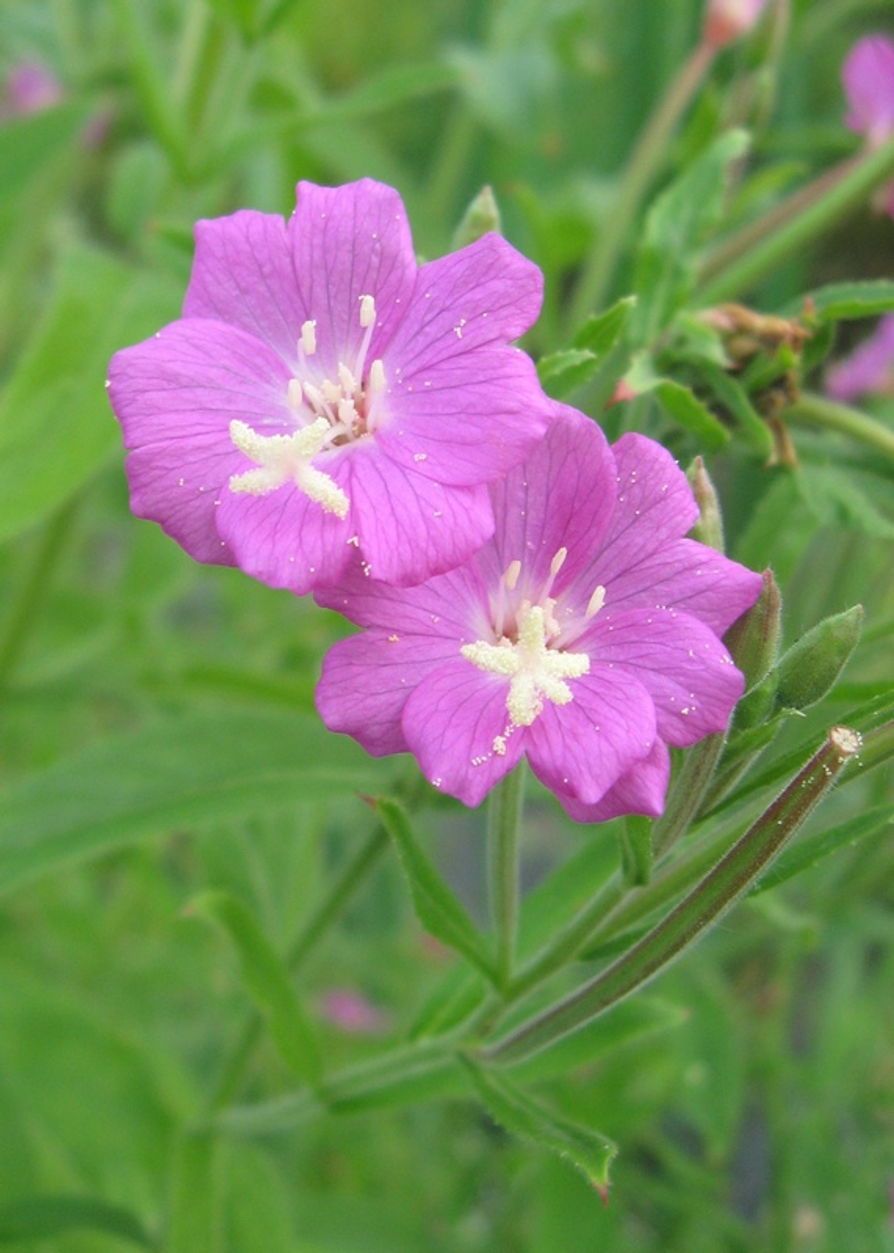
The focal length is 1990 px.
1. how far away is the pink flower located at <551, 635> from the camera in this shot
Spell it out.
twelve centimetres
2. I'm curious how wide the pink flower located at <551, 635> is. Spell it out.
two centimetres
